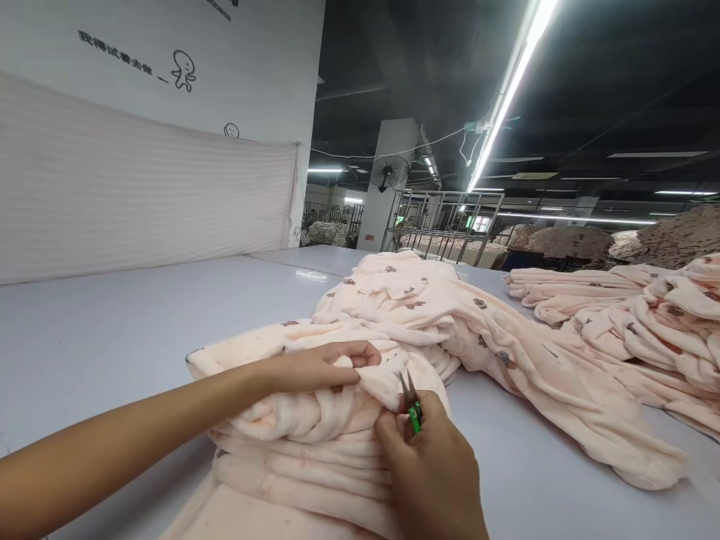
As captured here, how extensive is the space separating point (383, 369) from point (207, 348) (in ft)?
0.72

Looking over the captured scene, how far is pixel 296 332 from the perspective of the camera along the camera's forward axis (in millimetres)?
332

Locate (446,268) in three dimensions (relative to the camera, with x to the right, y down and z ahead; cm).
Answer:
(21.5, -0.5, 64.4)

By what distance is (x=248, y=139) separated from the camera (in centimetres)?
128.2

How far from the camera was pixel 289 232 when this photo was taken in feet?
6.92

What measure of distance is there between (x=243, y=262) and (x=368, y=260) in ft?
3.99

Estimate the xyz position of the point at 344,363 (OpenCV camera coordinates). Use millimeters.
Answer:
(-17, 129, 248)

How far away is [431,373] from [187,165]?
140.1cm

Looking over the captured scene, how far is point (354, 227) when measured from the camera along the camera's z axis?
5.33 metres

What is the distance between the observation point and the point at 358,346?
0.27 m

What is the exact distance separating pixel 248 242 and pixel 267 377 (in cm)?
157.6

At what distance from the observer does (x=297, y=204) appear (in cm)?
201.4

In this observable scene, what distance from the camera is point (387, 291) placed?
1.552 feet

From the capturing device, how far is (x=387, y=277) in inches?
22.24

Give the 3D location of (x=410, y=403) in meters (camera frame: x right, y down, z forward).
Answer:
(0.043, 0.156, 0.220)

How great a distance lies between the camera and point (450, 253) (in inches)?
136.64

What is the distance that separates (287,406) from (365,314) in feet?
0.71
